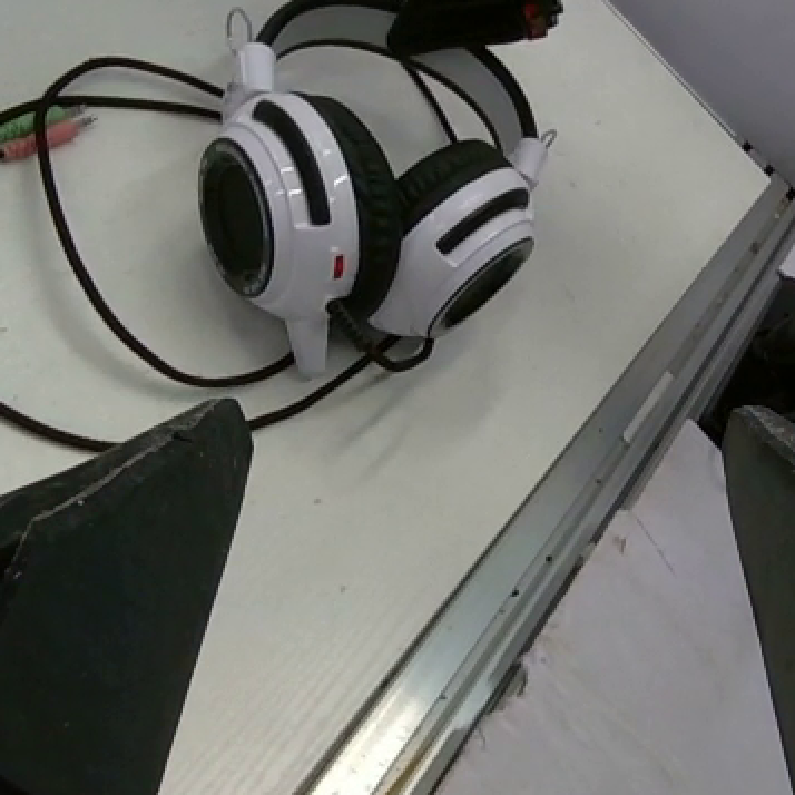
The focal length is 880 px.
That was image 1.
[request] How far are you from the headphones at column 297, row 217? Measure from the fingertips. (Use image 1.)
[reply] It's 201 millimeters.
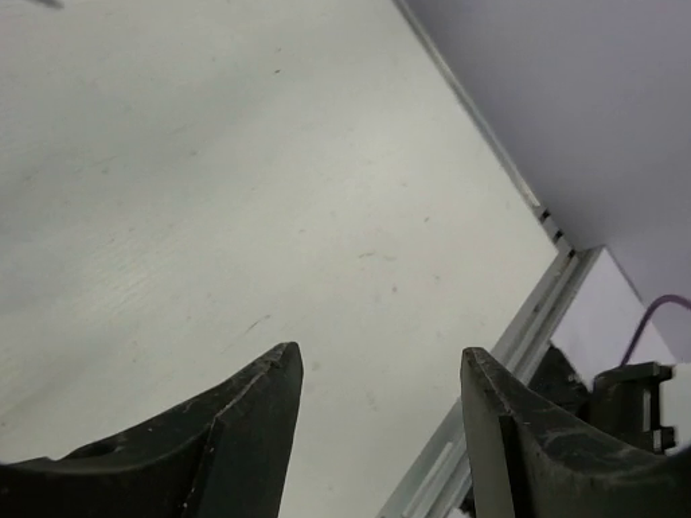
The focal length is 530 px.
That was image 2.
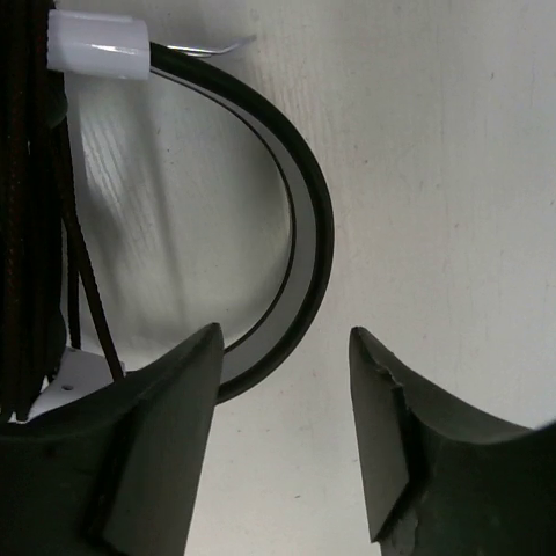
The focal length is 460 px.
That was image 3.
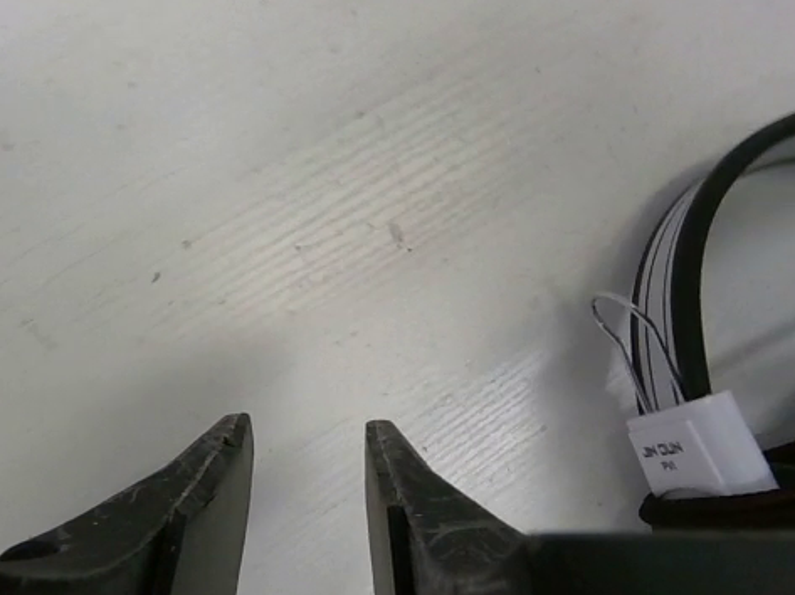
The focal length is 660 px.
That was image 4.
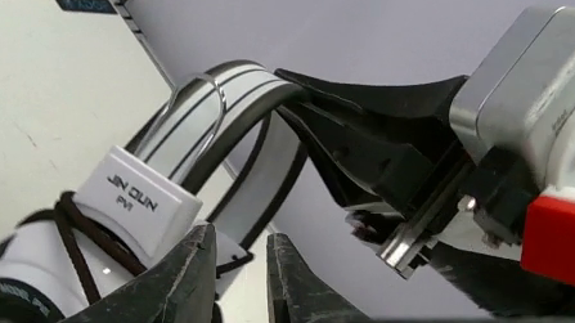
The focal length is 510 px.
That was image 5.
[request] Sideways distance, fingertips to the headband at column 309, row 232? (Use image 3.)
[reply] That's 9 millimeters right.
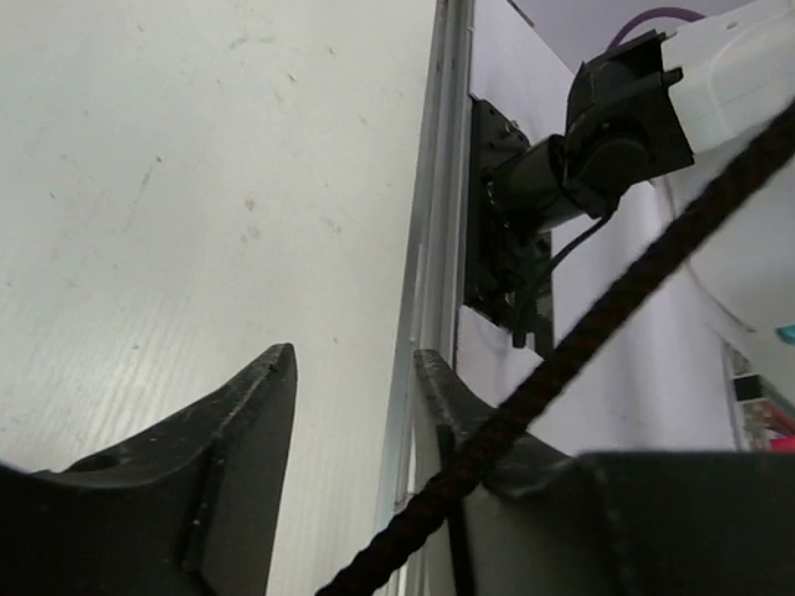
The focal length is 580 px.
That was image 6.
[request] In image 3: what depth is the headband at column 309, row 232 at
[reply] I'd estimate 210 millimeters.
